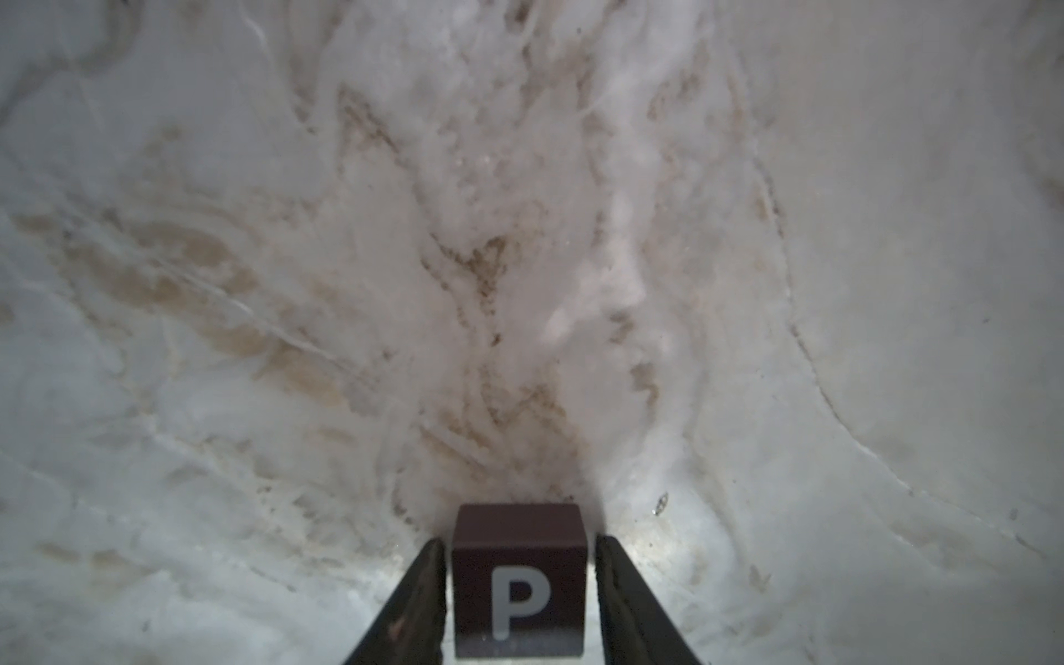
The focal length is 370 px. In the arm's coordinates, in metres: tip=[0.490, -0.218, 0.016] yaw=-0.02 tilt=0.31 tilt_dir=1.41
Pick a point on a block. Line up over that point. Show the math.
Block: at (518, 548)
Going straight down, the gripper lands at: (525, 557)
Gap right in the image ≈ -0.002 m
Gap up in the image ≈ 0.013 m
Image right, in the arm's axes = (cos(yaw), sin(yaw)) = (cos(-0.02), sin(-0.02)) = (1.000, -0.020)
Image up, in the arm's axes = (-sin(yaw), cos(yaw)) = (0.020, 1.000)
Move = gap right × image right + gap up × image up = -0.002 × (1.000, -0.020) + 0.013 × (0.020, 1.000) = (-0.002, 0.013) m
New position = tip + move = (0.490, -0.218) + (-0.002, 0.013) = (0.488, -0.205) m
Length of the move = √((-0.002)² + 0.013²) = 0.013 m
Already lined up (within 0.02 m)? 0.013 < 0.02, so yes
